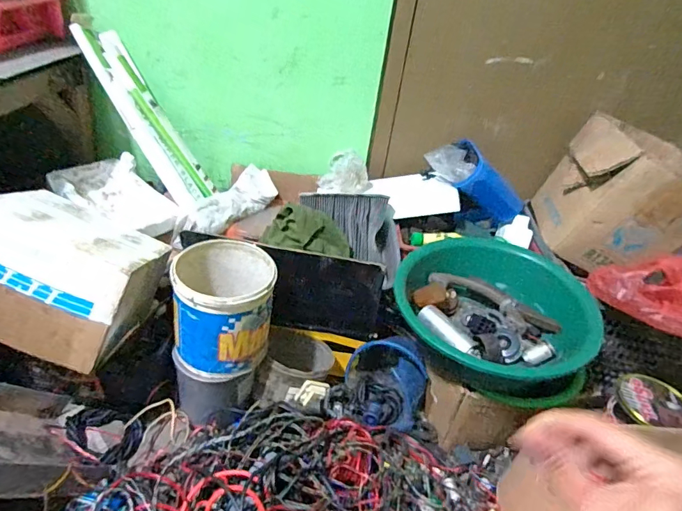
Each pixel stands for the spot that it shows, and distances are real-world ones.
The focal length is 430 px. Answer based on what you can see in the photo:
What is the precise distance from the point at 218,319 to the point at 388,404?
45.0 cm

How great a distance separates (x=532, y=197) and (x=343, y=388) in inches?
27.90

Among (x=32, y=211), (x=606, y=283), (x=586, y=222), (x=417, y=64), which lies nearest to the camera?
(x=32, y=211)

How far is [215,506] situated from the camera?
0.67 metres

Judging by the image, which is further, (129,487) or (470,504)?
(470,504)

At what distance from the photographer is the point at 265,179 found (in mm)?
1105

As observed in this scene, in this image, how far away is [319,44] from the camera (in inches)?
38.61

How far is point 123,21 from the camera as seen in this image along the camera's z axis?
3.030ft

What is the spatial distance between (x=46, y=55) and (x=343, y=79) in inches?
25.02

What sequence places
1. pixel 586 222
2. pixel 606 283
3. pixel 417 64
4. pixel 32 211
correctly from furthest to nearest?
pixel 417 64
pixel 586 222
pixel 606 283
pixel 32 211

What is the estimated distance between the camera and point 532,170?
3.794ft

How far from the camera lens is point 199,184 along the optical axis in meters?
1.06

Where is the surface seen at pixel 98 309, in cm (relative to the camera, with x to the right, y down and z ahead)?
(-38.6, 8.5, 67.3)

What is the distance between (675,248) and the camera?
0.91 m

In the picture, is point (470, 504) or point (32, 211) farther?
point (470, 504)

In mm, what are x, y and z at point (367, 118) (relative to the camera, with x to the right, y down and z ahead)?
(64, -341, 1069)

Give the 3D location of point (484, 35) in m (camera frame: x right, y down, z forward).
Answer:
(0.324, -0.500, 0.983)

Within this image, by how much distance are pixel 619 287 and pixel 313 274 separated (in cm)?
57.0

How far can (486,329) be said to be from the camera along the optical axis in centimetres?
86.0

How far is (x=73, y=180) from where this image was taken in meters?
0.97

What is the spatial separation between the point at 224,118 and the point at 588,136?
86.0 centimetres

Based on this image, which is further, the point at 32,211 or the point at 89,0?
the point at 89,0

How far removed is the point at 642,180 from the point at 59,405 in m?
1.22
